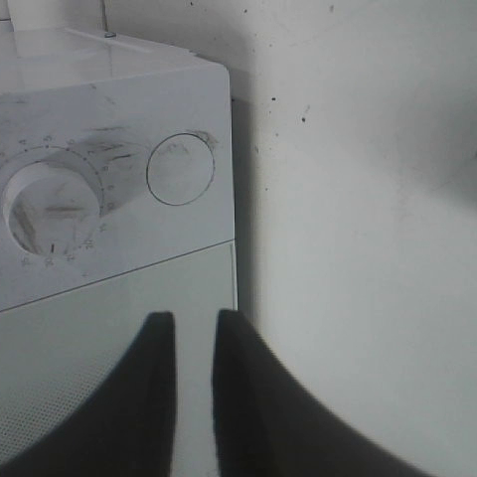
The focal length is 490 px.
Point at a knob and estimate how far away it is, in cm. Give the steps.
Position in the image: (49, 201)
Edge pixels: (21, 169), (77, 248)
Size in the image = √((77 − 21)² + (248 − 169)²) = 97 px
Physical size ≈ 3.9 cm
Distance from the camera = focal length × physical size ÷ size in the image = 490 × 3.9 ÷ 97 = 19.7 cm
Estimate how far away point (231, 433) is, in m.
0.091
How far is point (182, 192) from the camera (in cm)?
24.2
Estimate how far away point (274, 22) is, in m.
0.220
